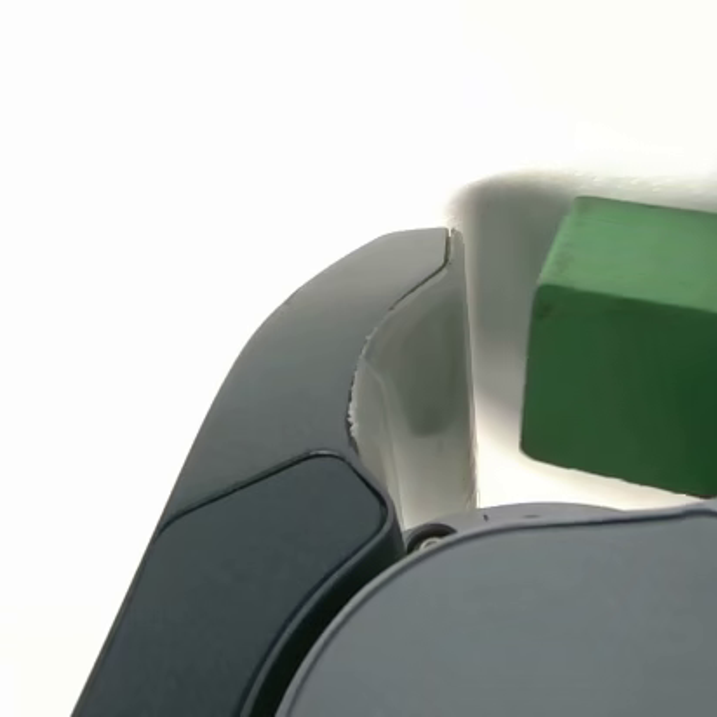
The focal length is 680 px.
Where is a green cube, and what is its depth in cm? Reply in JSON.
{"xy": [655, 341], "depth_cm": 10.8}
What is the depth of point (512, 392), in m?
0.17
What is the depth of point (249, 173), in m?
0.17
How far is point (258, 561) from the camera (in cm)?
6.5
